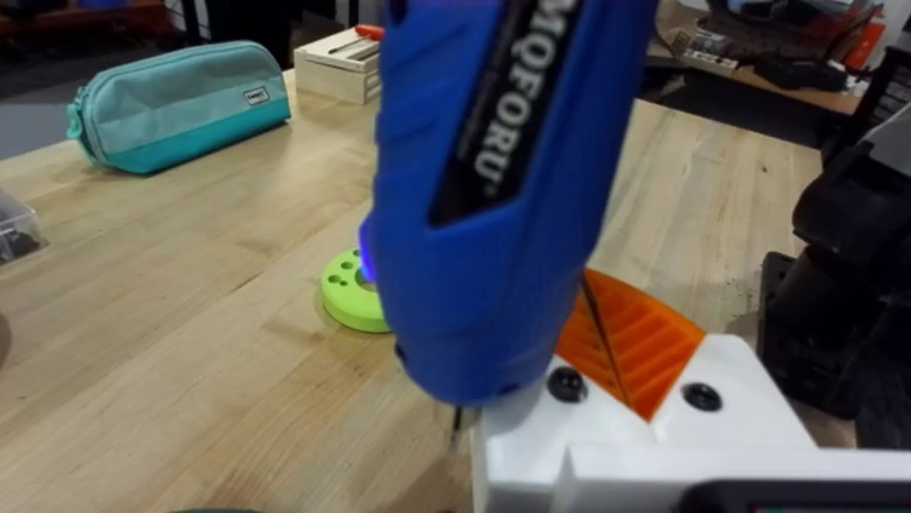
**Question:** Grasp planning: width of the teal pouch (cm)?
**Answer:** 10.8 cm

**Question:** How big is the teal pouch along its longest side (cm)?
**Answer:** 22.7 cm

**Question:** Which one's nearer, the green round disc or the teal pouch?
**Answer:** the green round disc

